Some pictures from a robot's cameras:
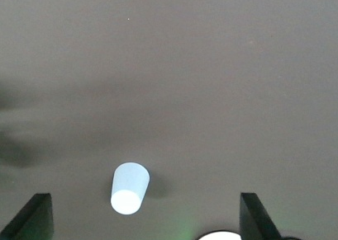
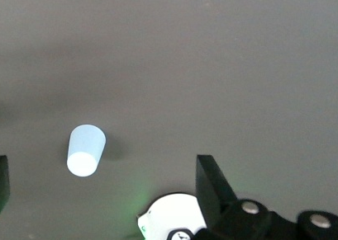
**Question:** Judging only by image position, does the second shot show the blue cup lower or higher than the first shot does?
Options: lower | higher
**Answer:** higher

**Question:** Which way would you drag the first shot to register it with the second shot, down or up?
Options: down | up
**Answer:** up

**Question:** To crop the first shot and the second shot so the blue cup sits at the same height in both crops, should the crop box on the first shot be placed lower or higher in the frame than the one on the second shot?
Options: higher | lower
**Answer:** lower

